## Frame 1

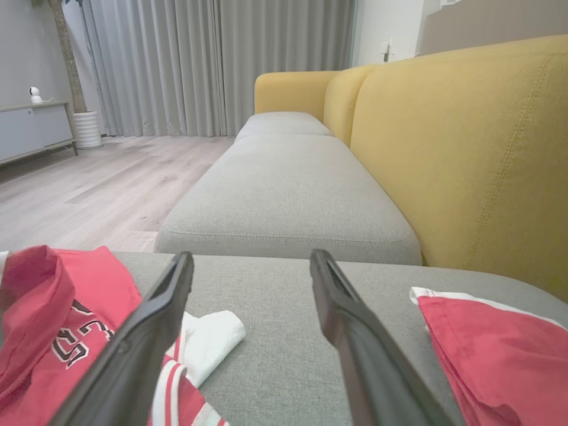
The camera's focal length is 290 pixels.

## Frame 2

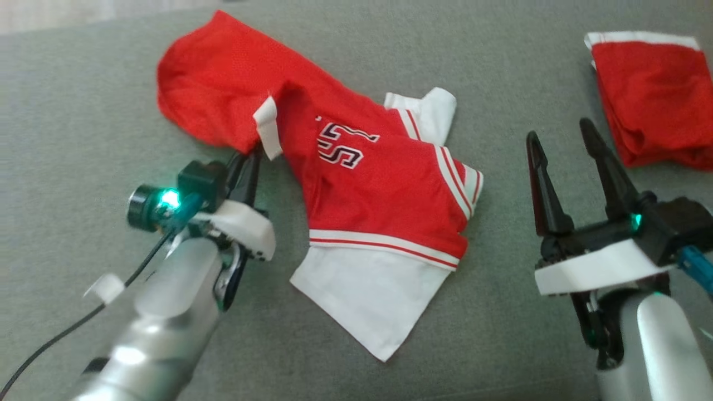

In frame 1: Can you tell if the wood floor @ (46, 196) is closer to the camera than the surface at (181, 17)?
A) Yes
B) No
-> A
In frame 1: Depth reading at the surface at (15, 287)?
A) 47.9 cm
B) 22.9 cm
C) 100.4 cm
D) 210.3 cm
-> B
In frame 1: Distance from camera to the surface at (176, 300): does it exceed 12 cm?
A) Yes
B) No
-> B
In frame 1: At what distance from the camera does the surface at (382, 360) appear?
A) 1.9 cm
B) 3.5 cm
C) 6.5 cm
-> C
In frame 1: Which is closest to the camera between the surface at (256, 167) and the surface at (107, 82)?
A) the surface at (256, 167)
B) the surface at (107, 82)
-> A
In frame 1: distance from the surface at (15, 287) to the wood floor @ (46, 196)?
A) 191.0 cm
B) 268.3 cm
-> A
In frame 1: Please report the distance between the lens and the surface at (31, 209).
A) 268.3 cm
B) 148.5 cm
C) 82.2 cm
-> B
